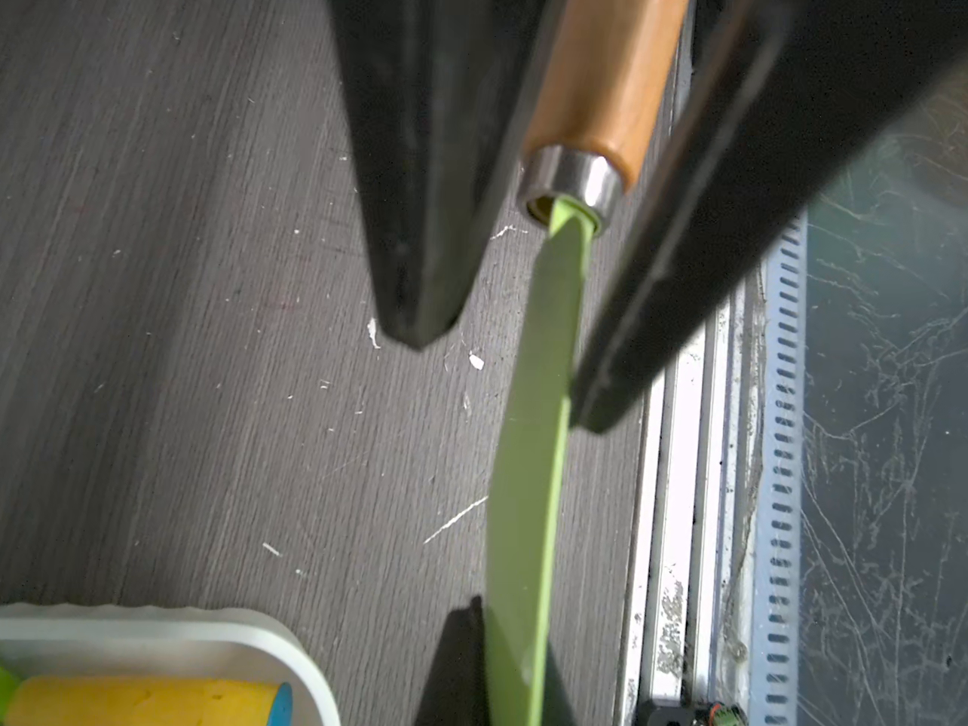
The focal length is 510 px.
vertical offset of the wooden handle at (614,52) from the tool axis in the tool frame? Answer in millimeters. up 92
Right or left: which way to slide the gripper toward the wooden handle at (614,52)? right
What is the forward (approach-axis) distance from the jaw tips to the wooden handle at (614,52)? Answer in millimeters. 33
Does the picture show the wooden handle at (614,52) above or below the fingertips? above
